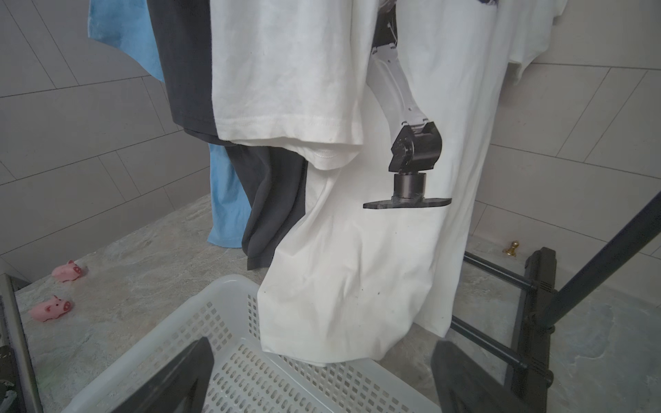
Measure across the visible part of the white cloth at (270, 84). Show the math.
Physical size ≈ 15.2 cm
Edge pixels: (212, 84), (364, 84)
Apparent size = 364 - 212 = 152 px
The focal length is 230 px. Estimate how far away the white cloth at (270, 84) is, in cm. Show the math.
Distance from the camera = focal length · physical size / apparent size = 230 · 15.2 / 152 = 23.0 cm
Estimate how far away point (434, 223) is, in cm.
29.0
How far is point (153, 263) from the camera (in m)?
0.52
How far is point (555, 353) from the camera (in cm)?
35.7
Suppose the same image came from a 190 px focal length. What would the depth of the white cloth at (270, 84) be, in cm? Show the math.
Distance from the camera = focal length · physical size / apparent size = 190 · 15.2 / 152 = 19.0 cm
